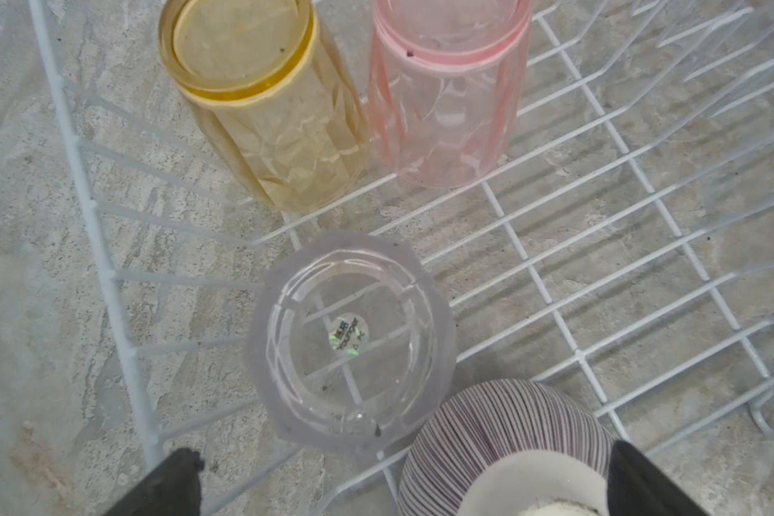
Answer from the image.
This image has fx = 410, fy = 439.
[request] Tell me the sideways distance I'd have to cover to line up with the pink tumbler located at (450,41). In cm, please.
[reply] Right by 2.3 cm
[request] To get my fingers lined up with the striped bowl located at (499,418), which way and how far do I move sideways? In cm, please.
[reply] Right by 4.4 cm
[request] What is the projected distance from the fingertips to the pink tumbler located at (450,41) along the approach direction? In cm, please.
[reply] 10.7 cm
[request] In the wrist camera image, does the gripper need to move up or down to point straight at the pink tumbler located at (450,41)?
[reply] Up
[request] What's the depth of the striped bowl located at (499,418) in this frame? In cm, please.
[reply] 16.6 cm
